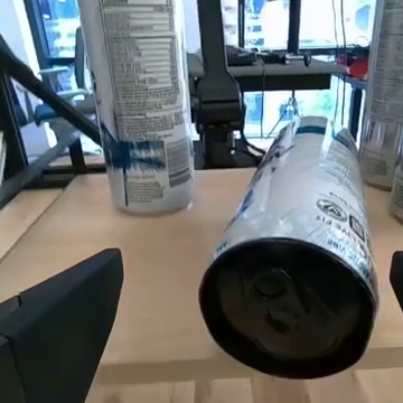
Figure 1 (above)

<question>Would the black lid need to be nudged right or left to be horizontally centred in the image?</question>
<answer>left</answer>
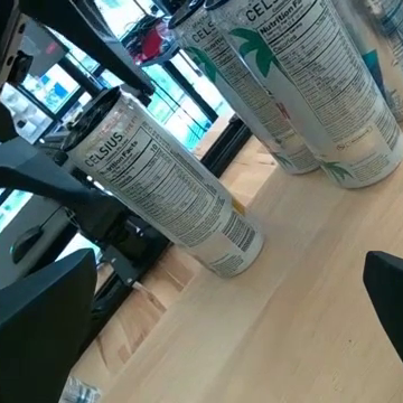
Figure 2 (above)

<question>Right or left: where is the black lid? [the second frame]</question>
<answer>left</answer>
